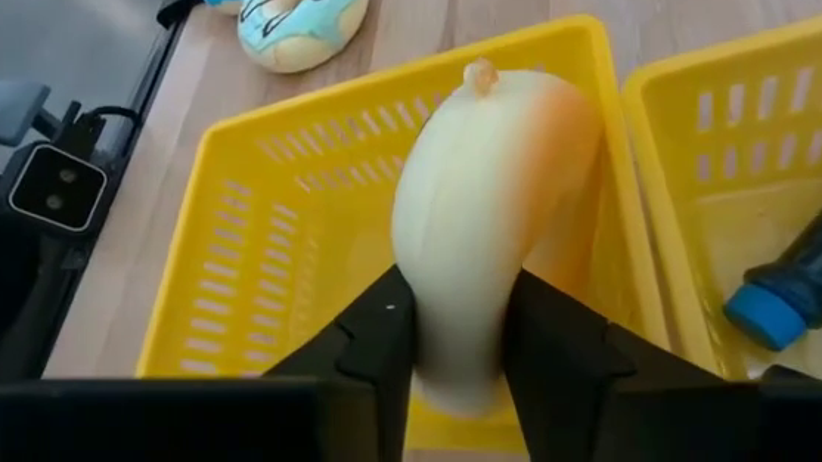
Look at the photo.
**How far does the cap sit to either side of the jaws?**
77 mm to the right, approximately.

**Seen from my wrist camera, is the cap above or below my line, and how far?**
Around 12 mm down, I think.

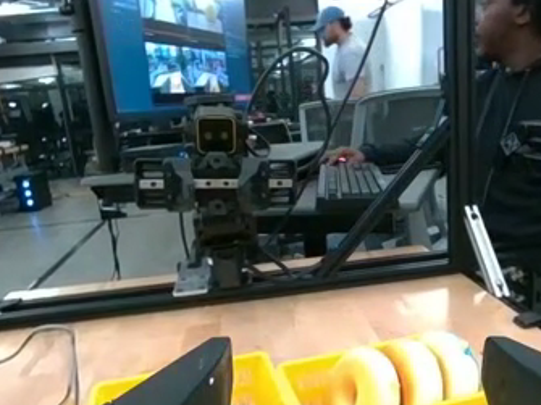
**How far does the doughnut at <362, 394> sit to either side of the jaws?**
33 mm to the right, approximately.

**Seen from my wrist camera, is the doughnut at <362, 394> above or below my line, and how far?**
Around 189 mm down, I think.

